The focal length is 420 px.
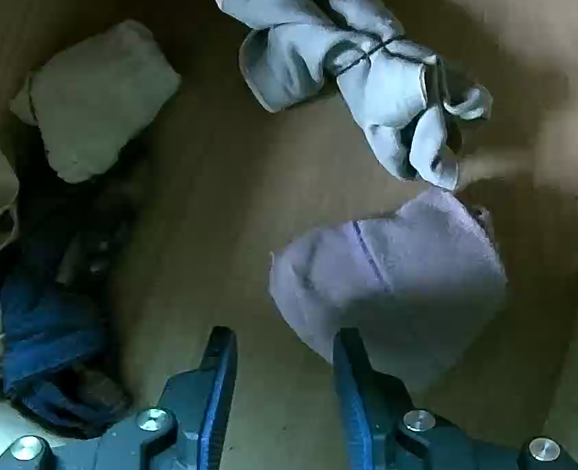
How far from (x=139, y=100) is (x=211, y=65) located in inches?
1.64

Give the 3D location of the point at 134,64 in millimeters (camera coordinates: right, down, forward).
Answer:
(-74, -82, 183)

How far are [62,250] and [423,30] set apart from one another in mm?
207

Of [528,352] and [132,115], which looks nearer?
[528,352]

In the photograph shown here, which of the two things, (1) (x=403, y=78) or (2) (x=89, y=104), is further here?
(2) (x=89, y=104)

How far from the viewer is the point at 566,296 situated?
0.147 metres

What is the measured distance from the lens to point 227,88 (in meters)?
0.198

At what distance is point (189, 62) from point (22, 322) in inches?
6.21

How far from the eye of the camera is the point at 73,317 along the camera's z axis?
0.587ft

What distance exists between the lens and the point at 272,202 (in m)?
0.182

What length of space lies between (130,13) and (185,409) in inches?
9.24

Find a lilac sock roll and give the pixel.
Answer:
(389, 277)

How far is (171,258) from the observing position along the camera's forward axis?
188mm

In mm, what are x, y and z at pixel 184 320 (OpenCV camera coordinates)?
(-46, 38, 182)

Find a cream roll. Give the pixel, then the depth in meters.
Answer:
[101, 99], 0.182 meters

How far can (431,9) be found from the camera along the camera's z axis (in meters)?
0.182

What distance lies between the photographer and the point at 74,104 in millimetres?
179

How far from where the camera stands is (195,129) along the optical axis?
0.197 meters
